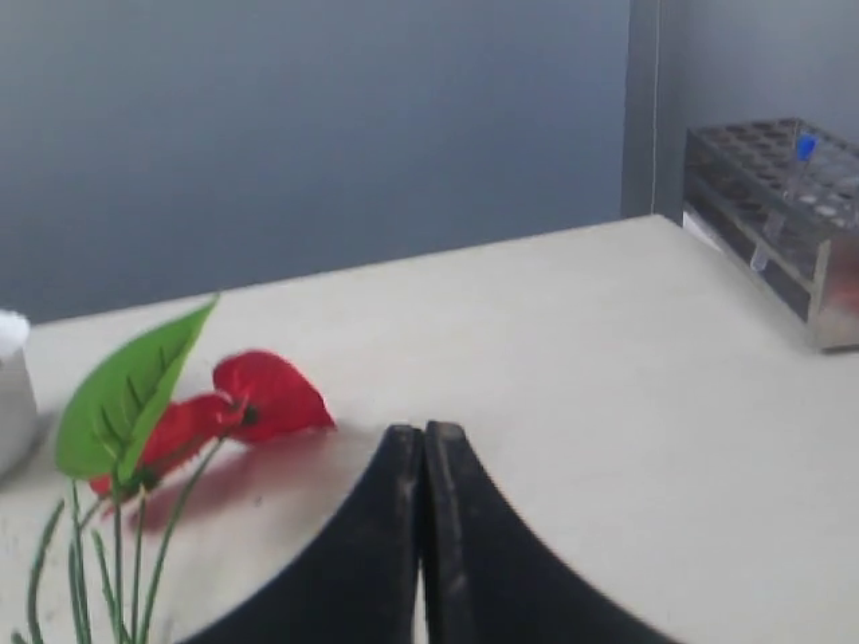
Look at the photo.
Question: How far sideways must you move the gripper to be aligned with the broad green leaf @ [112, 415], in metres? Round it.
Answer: left: 0.15 metres

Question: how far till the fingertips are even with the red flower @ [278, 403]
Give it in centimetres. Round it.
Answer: ~27 centimetres

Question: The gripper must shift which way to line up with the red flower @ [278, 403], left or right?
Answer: left

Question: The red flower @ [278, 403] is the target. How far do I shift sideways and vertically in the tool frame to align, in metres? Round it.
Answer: left: 0.09 metres, down: 0.14 metres

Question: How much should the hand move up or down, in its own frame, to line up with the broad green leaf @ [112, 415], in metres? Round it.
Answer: down: 0.10 metres

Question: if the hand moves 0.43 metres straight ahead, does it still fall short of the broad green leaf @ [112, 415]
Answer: no

